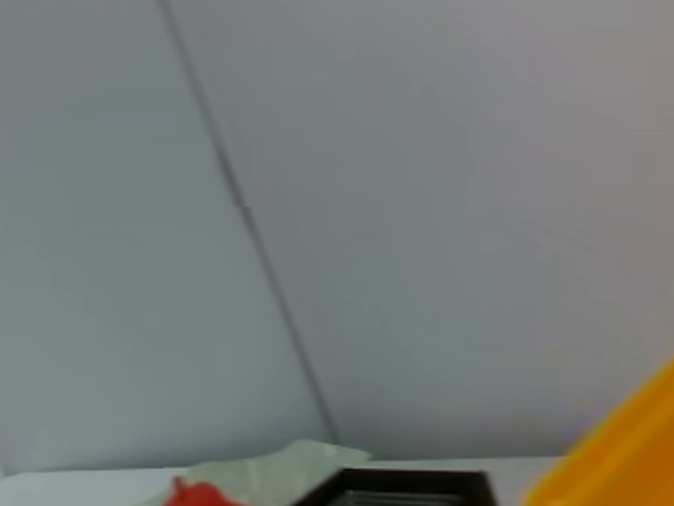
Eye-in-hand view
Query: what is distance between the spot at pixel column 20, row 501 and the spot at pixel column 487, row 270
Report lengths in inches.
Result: Approx. 19.3 inches.
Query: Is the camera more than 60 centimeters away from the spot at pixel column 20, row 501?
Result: Yes.
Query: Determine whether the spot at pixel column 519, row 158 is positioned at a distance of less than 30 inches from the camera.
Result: Yes.
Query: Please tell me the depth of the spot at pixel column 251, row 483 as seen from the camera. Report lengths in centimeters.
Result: Approx. 65.1 centimeters.
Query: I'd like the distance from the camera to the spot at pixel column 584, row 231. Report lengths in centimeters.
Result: Approx. 62.9 centimeters.
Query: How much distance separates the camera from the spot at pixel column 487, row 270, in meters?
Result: Approx. 0.676 meters.
